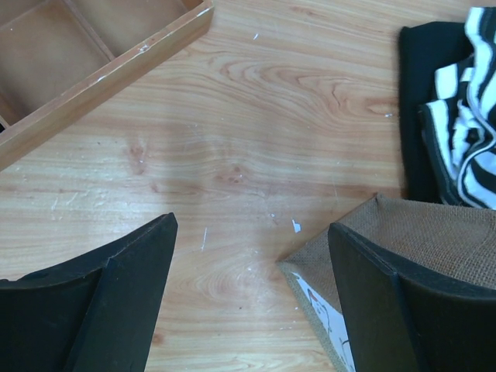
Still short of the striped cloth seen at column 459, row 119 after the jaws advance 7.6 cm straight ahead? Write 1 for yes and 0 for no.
1
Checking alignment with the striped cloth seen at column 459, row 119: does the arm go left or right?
Right
